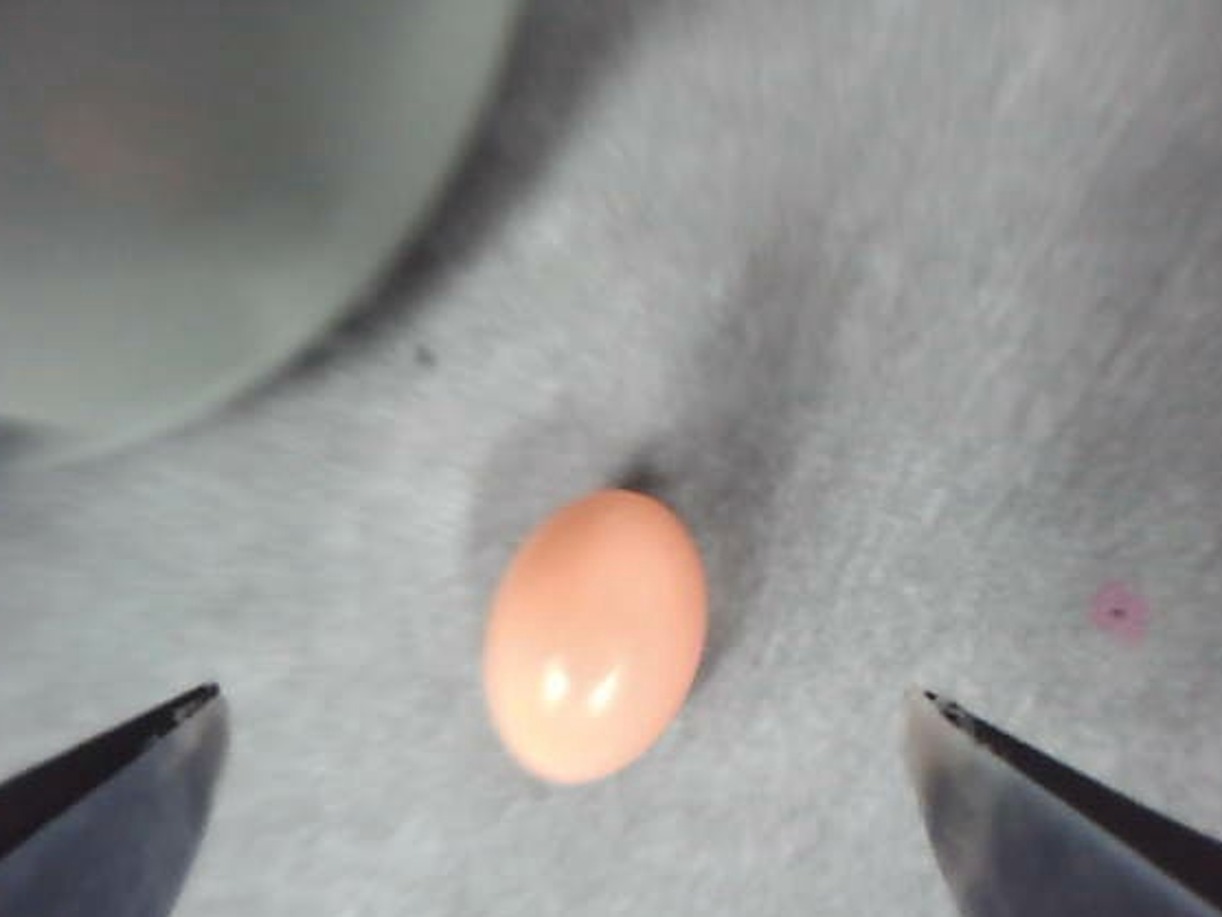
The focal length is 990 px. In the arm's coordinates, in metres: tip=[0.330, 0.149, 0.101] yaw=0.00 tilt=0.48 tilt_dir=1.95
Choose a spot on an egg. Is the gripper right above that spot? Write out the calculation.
Egg: pixel (597, 621)
Going straight down, the gripper lands at: (638, 678)
Error right in the picture: about -0.007 m
Error up in the picture: about 0.010 m
Picture right, in the arm's axes = (cos(yaw), sin(yaw)) = (cos(0.00), sin(0.00)) = (1.000, 0.000)
Picture up, in the arm's axes = (-sin(yaw), cos(yaw)) = (0.000, 1.000)
Move = error right * picture right + error up * picture up = -0.007 * (1.000, 0.000) + 0.010 * (0.000, 1.000) = (-0.007, 0.010) m
New position = tip + move = (0.330, 0.149) + (-0.007, 0.010) = (0.323, 0.159) m
Length of the move = sqrt((-0.007)^2 + 0.010^2) = 0.012 m
Lined up (within 0.02 m)? 0.012 < 0.02, so yes
